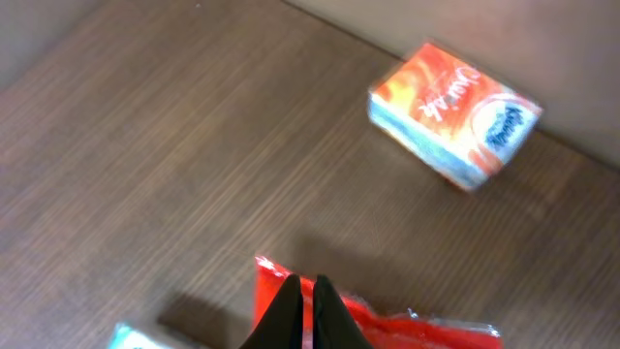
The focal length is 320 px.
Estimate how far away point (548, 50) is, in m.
0.147
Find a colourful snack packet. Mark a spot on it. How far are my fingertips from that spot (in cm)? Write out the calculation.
Where the fingertips would meet: at (306, 289), depth ~ 9.5 cm
Colourful snack packet: at (459, 119), depth ~ 16.0 cm
Forward = object depth - fingertip depth = 16.0 - 9.5 = 6.5 cm
Right of the fingertips ~ 7.8 cm
Down from the fingertips ~ -6.2 cm
Straight-line distance = sqrt(forward**2 + right**2 + down**2) = sqrt(6.5**2 + 7.8**2 + (-6.2)**2) = 11.9 cm
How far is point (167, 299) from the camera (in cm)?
18.1
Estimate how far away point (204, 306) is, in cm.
17.6
